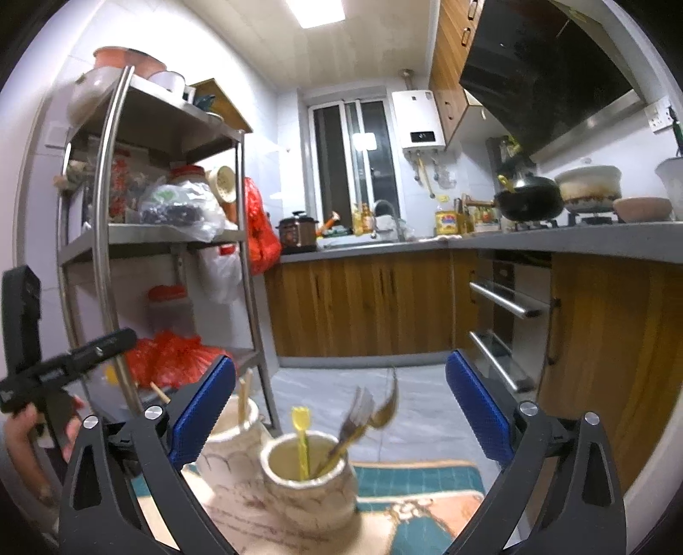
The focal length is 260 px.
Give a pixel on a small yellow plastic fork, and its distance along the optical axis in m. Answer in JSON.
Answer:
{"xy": [301, 435], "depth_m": 0.230}

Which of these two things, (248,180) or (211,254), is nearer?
(211,254)

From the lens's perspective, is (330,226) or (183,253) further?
(330,226)

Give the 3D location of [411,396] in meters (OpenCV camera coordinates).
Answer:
(0.367, 0.602, 1.260)

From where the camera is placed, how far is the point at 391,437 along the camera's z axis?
96.7cm

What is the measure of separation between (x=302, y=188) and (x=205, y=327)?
4.508ft

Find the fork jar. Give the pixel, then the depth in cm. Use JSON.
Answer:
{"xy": [309, 487], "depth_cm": 16.3}

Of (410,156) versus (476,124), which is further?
(410,156)

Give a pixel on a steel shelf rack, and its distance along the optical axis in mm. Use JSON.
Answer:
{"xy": [167, 238], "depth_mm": 502}

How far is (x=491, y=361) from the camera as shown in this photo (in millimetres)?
717

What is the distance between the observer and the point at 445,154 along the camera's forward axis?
1.837 m

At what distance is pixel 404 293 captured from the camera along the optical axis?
1544 mm

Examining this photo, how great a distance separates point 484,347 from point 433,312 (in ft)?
2.322

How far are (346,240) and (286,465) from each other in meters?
1.975

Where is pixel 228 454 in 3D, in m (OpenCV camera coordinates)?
(-0.101, 0.154, 0.182)

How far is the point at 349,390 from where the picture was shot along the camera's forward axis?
1411 mm

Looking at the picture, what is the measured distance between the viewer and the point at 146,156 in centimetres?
56.6

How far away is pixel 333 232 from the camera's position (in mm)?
2194

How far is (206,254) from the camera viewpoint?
0.935m

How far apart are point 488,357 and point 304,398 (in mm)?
1013
